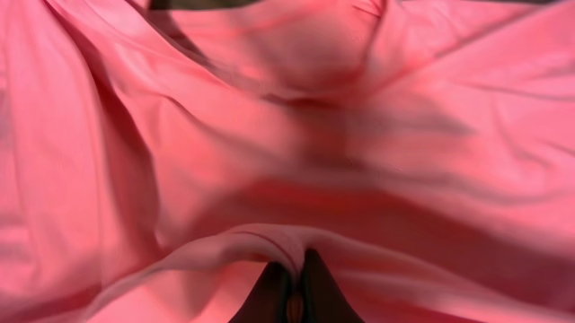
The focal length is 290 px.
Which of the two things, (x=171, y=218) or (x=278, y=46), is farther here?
(x=278, y=46)

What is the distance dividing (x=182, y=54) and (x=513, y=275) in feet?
0.818

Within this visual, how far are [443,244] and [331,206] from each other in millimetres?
77

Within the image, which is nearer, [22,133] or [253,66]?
[22,133]

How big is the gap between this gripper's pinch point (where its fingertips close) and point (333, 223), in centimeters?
8.7

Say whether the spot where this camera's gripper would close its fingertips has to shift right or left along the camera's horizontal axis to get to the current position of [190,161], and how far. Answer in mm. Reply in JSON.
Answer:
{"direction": "left", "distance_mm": 57}

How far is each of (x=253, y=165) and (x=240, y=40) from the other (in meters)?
0.090

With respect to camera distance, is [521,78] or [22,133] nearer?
[22,133]

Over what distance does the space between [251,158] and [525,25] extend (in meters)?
0.233

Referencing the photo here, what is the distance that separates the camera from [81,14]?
14.7 centimetres

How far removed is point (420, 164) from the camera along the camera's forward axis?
198 millimetres

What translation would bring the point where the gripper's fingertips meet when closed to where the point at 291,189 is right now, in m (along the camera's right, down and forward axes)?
(0.002, -0.017, 0.084)

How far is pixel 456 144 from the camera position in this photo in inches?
8.09

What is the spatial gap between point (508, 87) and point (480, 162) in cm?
6.5

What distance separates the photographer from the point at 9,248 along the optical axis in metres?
0.140

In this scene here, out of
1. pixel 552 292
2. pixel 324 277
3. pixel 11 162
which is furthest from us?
pixel 552 292

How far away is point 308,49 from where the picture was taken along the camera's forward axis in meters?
0.208

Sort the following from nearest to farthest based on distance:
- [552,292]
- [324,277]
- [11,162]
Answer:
[324,277], [11,162], [552,292]

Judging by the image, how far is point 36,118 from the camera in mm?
146

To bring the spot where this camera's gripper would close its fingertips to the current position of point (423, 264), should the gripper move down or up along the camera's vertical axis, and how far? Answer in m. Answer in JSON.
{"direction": "down", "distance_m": 0.029}

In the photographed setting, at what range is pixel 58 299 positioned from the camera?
140 millimetres

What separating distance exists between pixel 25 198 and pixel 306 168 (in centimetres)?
14.8

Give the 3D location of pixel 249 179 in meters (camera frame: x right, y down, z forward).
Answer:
(-0.024, 0.011, 0.175)

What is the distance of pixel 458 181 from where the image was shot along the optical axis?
19.8 cm

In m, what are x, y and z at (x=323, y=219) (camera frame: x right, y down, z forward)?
(0.021, 0.035, 0.178)

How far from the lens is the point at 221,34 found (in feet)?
0.658

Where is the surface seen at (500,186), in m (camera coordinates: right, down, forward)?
(0.147, 0.017, 0.201)
